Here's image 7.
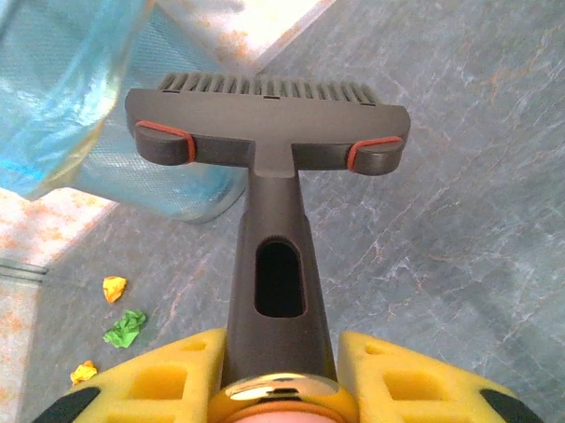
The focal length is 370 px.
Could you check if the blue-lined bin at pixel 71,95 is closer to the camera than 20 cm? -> No
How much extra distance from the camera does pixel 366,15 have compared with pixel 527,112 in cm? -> 15.6 cm
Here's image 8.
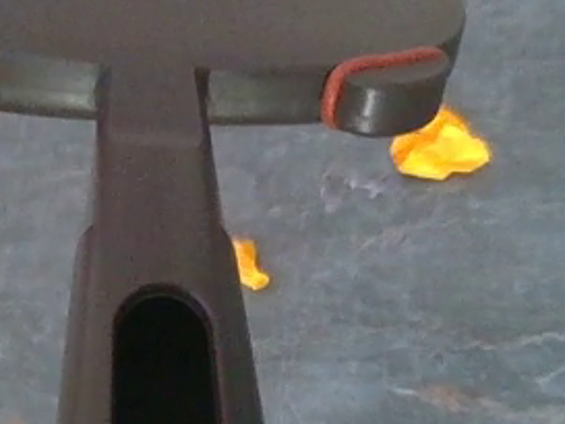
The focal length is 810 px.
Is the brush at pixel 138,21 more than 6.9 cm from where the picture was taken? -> Yes
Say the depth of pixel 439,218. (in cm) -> 44.3 cm
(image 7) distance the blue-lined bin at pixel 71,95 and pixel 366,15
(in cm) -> 33.8 cm
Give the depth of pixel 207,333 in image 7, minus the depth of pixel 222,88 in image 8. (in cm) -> -7.0 cm
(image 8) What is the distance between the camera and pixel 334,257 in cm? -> 44.8 cm
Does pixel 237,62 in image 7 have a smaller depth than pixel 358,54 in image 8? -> No
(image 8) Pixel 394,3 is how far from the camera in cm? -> 19.0 cm
